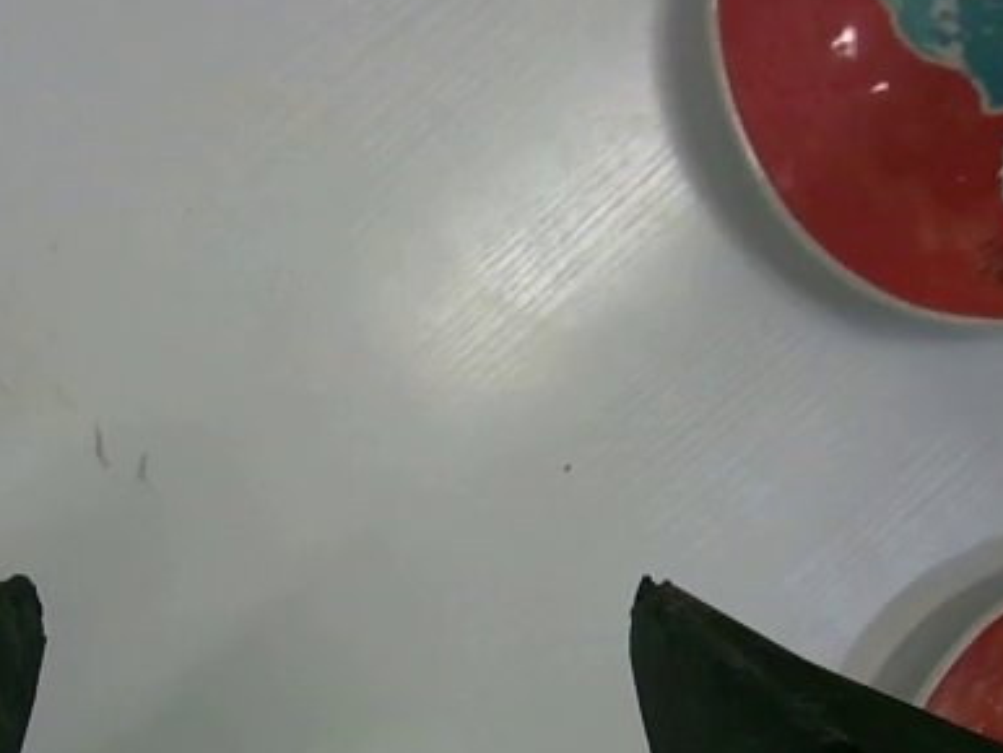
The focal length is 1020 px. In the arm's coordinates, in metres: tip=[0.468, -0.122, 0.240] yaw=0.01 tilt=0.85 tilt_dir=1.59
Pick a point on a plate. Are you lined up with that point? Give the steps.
Plate: pixel (954, 35)
Where the gripper would land if it went straight down: (361, 515)
Error right in the picture ≈ 0.210 m
Error up in the picture ≈ 0.169 m
Picture right, in the arm's axes = (cos(yaw), sin(yaw)) = (cos(0.01), sin(0.01)) = (1.000, 0.010)
Picture up, in the arm's axes = (-sin(yaw), cos(yaw)) = (-0.010, 1.000)
Move = error right * picture right + error up * picture up = 0.210 * (1.000, 0.010) + 0.169 * (-0.010, 1.000) = (0.208, 0.171) m
Goal = tip + move = (0.468, -0.122) + (0.208, 0.171) = (0.676, 0.049) m
Length of the move = sqrt(0.208^2 + 0.171^2) = 0.269 m
Lined up (within 0.02 m)? 0.269 >= 0.02, so no
